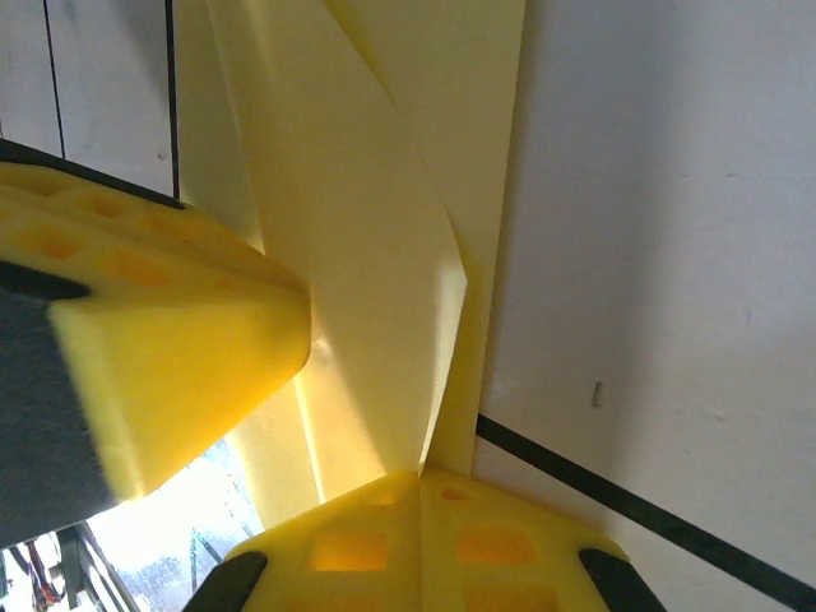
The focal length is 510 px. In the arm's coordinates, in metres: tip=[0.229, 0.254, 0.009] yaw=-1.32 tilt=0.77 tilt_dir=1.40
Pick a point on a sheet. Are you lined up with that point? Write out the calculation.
Sheet: pixel (369, 255)
Going straight down, the gripper lands at: (425, 492)
Gap right in the picture ≈ -0.010 m
Gap up in the picture ≈ 0.045 m
Picture right, in the arm's axes = (cos(yaw), sin(yaw)) = (cos(-1.32), sin(-1.32)) = (0.248, -0.969)
Picture up, in the arm's axes = (-sin(yaw), cos(yaw)) = (0.969, 0.248)
Move = gap right * picture right + gap up * picture up = -0.010 * (0.248, -0.969) + 0.045 * (0.969, 0.248) = (0.041, 0.021) m
Target = tip + move = (0.229, 0.254) + (0.041, 0.021) = (0.270, 0.275) m
Distance to move = sqrt(0.041^2 + 0.021^2) = 0.046 m
Lined up (within 0.02 m)? 0.046 >= 0.02, so no
